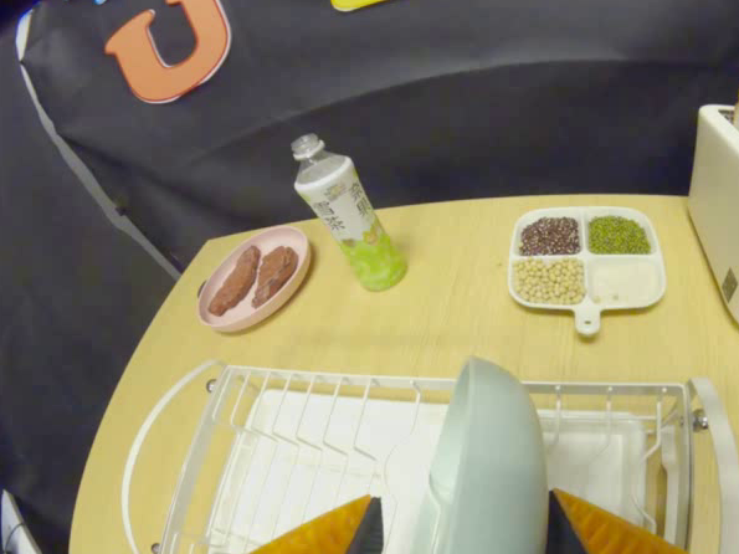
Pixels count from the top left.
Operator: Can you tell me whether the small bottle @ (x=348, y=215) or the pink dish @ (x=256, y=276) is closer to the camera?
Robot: small bottle
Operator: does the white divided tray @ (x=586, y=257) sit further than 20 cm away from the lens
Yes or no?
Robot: yes
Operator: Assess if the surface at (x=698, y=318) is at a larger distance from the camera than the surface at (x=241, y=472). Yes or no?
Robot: no
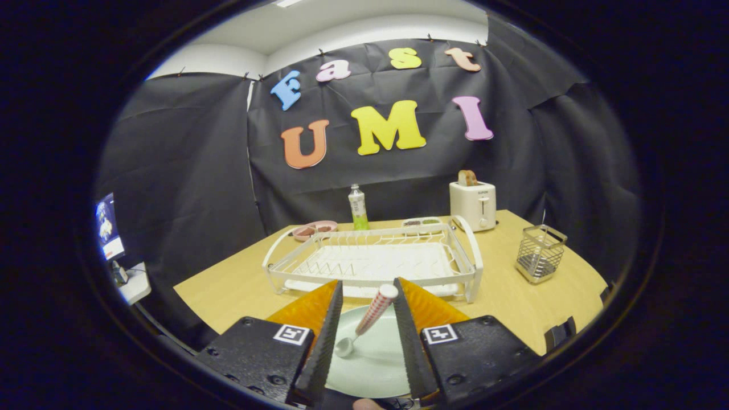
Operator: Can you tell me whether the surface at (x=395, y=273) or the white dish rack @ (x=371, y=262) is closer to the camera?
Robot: surface at (x=395, y=273)
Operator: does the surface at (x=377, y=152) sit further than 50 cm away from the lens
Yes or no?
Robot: yes
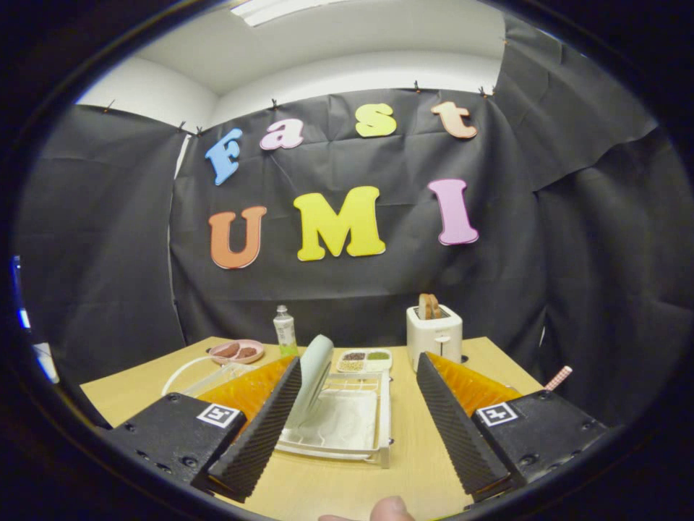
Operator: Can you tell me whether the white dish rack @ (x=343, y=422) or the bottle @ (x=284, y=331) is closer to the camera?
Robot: white dish rack
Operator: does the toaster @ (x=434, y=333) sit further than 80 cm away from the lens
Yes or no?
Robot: no
